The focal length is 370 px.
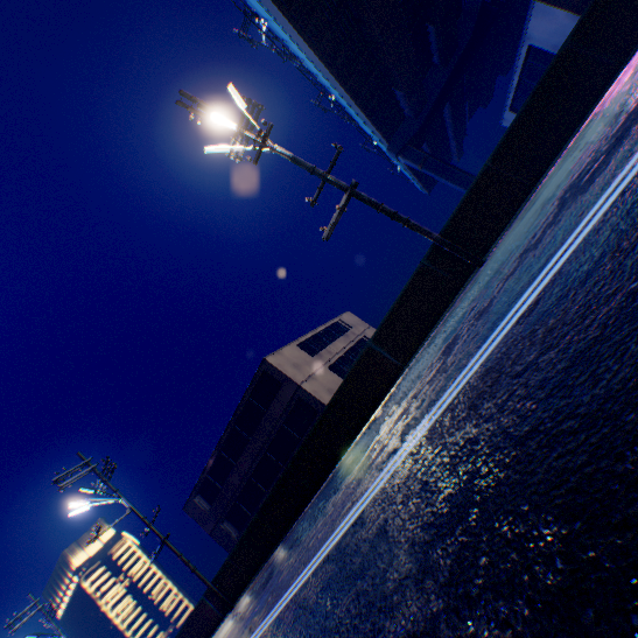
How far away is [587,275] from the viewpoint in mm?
2017

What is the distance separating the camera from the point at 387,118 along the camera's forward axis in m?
38.1

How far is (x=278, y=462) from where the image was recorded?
26.2 m

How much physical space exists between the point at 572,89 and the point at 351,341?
1096 inches

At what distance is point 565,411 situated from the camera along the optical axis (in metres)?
1.34

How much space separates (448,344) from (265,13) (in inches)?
852

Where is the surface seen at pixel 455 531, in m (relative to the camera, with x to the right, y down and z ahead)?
(0.53, 0.83, 1.51)

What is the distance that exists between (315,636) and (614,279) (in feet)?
8.40

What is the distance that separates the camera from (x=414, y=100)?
3721cm

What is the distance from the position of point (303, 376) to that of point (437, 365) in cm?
2083

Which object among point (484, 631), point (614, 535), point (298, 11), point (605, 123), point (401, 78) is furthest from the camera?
point (401, 78)

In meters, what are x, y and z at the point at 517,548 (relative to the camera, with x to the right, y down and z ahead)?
(0.55, 0.64, 1.09)

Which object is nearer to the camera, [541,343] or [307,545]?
[541,343]

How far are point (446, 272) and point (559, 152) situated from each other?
3.63 metres

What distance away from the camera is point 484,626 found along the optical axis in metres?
1.01

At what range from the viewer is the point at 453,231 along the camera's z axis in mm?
10038

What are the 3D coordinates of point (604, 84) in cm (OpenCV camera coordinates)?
(619, -511, 843)

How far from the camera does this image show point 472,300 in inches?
250

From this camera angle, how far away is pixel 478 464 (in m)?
1.72

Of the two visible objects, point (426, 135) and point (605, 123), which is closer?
point (605, 123)

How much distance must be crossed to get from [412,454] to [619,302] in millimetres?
2023

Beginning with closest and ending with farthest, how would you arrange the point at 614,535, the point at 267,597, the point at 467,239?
the point at 614,535 → the point at 267,597 → the point at 467,239

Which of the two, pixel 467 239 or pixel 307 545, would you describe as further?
pixel 467 239
